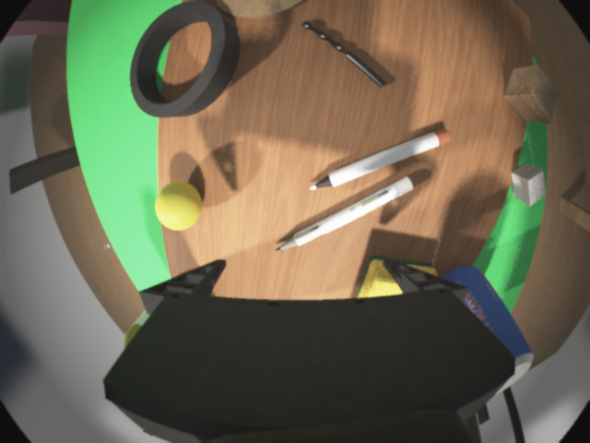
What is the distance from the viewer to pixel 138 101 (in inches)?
4.75

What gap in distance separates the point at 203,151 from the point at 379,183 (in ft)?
0.450

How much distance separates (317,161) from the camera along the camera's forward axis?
0.144m

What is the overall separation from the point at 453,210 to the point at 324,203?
105 millimetres

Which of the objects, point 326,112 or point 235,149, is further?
point 235,149

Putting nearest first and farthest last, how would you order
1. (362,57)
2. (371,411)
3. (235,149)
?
(371,411), (362,57), (235,149)

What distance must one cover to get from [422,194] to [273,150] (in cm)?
11.4

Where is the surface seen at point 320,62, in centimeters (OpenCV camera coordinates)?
(1.7, -10.5, 11.4)

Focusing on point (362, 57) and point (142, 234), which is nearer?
point (362, 57)

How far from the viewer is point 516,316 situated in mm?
1149

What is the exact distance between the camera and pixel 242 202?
16.8cm

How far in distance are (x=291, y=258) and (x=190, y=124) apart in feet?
0.467

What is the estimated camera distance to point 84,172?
0.654 feet

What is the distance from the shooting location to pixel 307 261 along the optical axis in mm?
180

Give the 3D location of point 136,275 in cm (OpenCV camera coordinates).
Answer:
(-24.1, 8.2, 25.7)

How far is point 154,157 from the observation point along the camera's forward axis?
0.169 m

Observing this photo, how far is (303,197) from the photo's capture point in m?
0.157
